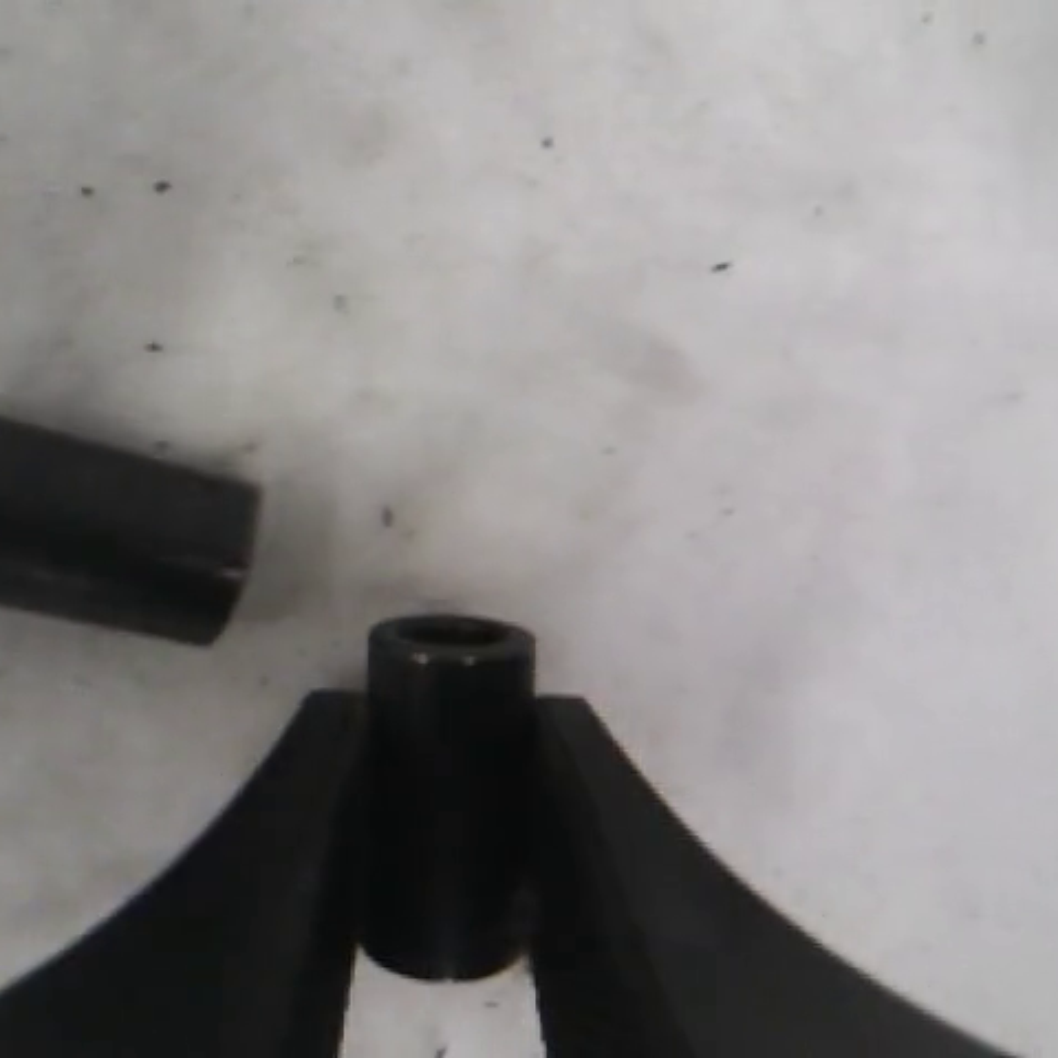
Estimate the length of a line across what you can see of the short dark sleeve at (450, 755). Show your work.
Actual span: about 3.7 cm
Edge pixels: (444, 979), (454, 616)
Apparent span = sqrt((454 - 444)^2 + (979 - 616)^2) = 363 px
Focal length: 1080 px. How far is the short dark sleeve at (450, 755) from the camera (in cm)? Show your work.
Depth = focal length * actual span / apparent span = 1080 * 3.7 / 363 = 11.0 cm
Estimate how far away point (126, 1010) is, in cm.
6.2
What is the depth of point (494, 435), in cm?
13.5
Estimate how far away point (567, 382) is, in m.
0.138
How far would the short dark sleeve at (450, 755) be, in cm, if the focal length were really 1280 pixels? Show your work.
Depth = focal length * actual span / apparent span = 1280 * 3.7 / 363 = 13.0 cm
